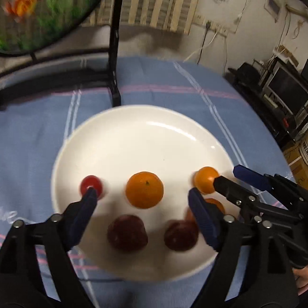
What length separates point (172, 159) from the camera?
0.729 feet

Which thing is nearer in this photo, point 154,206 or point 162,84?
point 154,206

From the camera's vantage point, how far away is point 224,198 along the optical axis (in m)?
0.194

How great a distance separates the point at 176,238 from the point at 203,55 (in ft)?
3.808

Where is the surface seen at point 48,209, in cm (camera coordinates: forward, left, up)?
(14.1, 13.3, -7.3)

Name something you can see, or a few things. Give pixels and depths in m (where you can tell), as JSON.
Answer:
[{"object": "small red tomato", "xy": [92, 184]}, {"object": "orange", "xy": [144, 189], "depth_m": 0.152}, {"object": "black stand", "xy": [113, 70], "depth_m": 0.254}, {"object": "white plate", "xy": [142, 132], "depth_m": 0.232}]

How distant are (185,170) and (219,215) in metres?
0.137

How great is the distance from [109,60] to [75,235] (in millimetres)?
300

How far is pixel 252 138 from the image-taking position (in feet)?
0.983

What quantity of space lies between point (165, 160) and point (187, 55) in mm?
986

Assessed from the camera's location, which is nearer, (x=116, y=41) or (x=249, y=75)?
(x=116, y=41)

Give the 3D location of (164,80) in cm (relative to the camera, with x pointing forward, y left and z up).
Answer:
(34.7, -2.9, 19.2)

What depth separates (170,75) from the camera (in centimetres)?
36.7

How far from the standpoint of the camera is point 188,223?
14.3cm

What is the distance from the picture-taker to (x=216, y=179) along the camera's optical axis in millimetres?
145

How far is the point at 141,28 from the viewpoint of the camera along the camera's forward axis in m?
0.639

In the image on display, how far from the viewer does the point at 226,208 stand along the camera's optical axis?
181 mm
